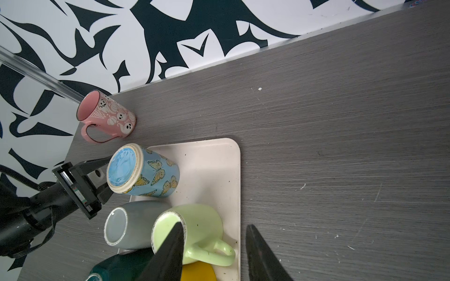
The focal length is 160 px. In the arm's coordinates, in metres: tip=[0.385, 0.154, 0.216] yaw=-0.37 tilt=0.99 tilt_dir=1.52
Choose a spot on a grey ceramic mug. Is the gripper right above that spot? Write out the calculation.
Grey ceramic mug: pixel (130, 220)
Spot straight below the gripper: (269, 227)
Error right in the picture ≈ -0.197 m
Error up in the picture ≈ 0.006 m
Picture right, in the arm's axes = (cos(yaw), sin(yaw)) = (cos(-0.37), sin(-0.37)) = (0.932, -0.362)
Picture up, in the arm's axes = (-sin(yaw), cos(yaw)) = (0.362, 0.932)
Move = error right × picture right + error up × picture up = -0.197 × (0.932, -0.362) + 0.006 × (0.362, 0.932) = (-0.181, 0.077) m
Goal = tip + move = (0.385, 0.154) + (-0.181, 0.077) = (0.204, 0.231) m
Distance to move = √((-0.181)² + 0.077²) = 0.197 m
Lined up (within 0.02 m)? 0.197 ≥ 0.02, so no
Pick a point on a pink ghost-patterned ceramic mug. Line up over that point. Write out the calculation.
Pink ghost-patterned ceramic mug: pixel (100, 112)
Spot straight below the gripper: (269, 227)
Error right in the picture ≈ -0.357 m
Error up in the picture ≈ 0.235 m
Picture right, in the arm's axes = (cos(yaw), sin(yaw)) = (cos(-0.37), sin(-0.37)) = (0.932, -0.362)
Picture up, in the arm's axes = (-sin(yaw), cos(yaw)) = (0.362, 0.932)
Move = error right × picture right + error up × picture up = -0.357 × (0.932, -0.362) + 0.235 × (0.362, 0.932) = (-0.248, 0.348) m
Goal = tip + move = (0.385, 0.154) + (-0.248, 0.348) = (0.137, 0.502) m
Distance to move = √((-0.248)² + 0.348²) = 0.427 m
Already lined up (within 0.02 m)? 0.427 ≥ 0.02, so no
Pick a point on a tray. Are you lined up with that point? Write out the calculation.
Tray: pixel (208, 160)
Spot straight below the gripper: (269, 227)
Error right in the picture ≈ -0.110 m
Error up in the picture ≈ 0.119 m
Picture right, in the arm's axes = (cos(yaw), sin(yaw)) = (cos(-0.37), sin(-0.37)) = (0.932, -0.362)
Picture up, in the arm's axes = (-sin(yaw), cos(yaw)) = (0.362, 0.932)
Move = error right × picture right + error up × picture up = -0.110 × (0.932, -0.362) + 0.119 × (0.362, 0.932) = (-0.059, 0.151) m
Goal = tip + move = (0.385, 0.154) + (-0.059, 0.151) = (0.326, 0.305) m
Distance to move = √((-0.059)² + 0.151²) = 0.162 m
Lined up (within 0.02 m)? 0.162 ≥ 0.02, so no
